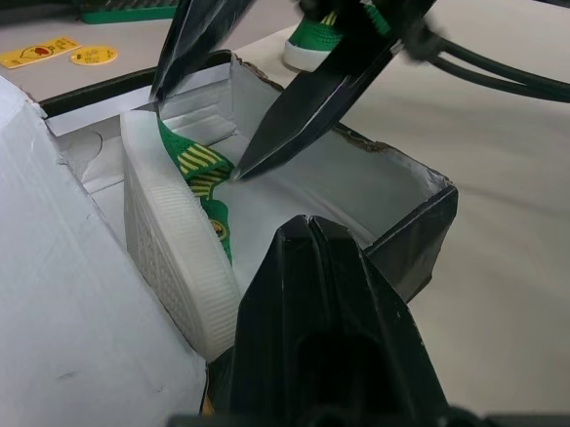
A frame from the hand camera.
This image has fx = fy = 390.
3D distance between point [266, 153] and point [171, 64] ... 40 millimeters
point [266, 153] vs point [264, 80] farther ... Point [264, 80]
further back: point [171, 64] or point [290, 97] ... Point [290, 97]
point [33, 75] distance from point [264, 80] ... 247 millimeters
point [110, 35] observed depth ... 415 millimeters
